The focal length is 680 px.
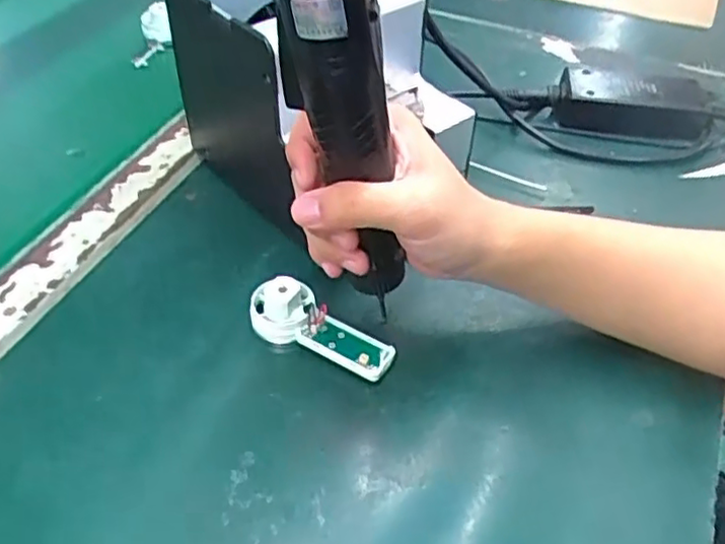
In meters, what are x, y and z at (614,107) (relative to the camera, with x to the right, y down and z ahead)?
(0.216, -0.141, 0.585)

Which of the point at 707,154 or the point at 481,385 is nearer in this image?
the point at 481,385

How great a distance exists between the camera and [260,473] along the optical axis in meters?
0.359

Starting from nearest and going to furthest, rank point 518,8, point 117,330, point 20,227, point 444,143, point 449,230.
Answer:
point 449,230 → point 117,330 → point 444,143 → point 518,8 → point 20,227

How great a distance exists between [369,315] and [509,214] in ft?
0.348

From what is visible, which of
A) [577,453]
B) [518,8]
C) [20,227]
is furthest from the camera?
[20,227]

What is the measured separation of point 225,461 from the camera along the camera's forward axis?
0.362m

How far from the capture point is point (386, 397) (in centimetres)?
38.9

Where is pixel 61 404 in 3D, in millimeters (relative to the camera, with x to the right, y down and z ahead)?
(-169, 74, 384)

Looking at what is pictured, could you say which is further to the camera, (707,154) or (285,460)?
(707,154)

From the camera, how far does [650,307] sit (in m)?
0.380

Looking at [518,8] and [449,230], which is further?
[518,8]

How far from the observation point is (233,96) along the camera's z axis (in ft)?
1.555

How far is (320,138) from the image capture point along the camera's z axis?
32.3cm

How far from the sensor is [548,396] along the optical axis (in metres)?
0.403

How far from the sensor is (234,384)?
1.310 ft

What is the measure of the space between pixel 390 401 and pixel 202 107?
10.50 inches

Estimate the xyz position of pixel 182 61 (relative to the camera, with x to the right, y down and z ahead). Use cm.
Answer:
(-12.7, -14.8, 48.0)

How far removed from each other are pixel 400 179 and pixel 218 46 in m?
0.173

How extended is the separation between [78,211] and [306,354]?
21.0 cm

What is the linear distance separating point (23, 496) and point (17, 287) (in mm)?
153

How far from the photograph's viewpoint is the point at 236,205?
51.1 cm
